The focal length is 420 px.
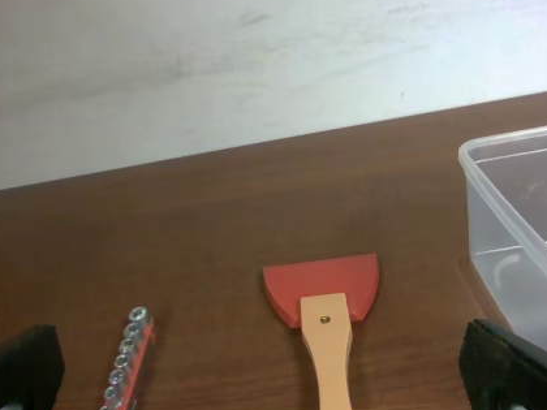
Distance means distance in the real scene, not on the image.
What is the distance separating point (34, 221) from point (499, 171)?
53.9 centimetres

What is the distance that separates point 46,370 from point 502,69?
0.645 meters

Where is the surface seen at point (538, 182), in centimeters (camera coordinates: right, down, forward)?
(19.1, -1.6, 30.7)

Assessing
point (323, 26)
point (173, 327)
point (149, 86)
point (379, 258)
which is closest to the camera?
point (173, 327)

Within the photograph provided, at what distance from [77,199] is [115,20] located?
0.248m

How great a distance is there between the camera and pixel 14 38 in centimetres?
56.2

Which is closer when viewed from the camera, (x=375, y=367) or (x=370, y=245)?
(x=375, y=367)

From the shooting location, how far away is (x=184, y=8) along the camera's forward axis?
541 mm

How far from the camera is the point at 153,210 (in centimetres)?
51.7

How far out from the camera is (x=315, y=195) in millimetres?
474

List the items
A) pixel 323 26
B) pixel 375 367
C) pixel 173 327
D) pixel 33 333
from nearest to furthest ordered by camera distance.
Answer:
pixel 33 333, pixel 375 367, pixel 173 327, pixel 323 26

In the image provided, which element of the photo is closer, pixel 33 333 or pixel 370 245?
pixel 33 333

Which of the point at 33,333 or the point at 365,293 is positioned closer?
the point at 33,333

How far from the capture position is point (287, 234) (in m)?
0.421

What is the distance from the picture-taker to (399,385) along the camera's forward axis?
10.44 inches

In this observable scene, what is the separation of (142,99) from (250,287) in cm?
36.5

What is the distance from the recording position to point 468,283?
0.326 metres

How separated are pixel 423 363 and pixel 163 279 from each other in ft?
0.778

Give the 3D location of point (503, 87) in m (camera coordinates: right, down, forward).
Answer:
(0.320, -0.164, 0.589)

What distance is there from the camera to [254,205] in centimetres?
48.1

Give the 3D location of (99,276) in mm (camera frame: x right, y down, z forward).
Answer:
(-173, 71, 418)

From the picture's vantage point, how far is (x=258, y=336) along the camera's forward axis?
1.046 ft
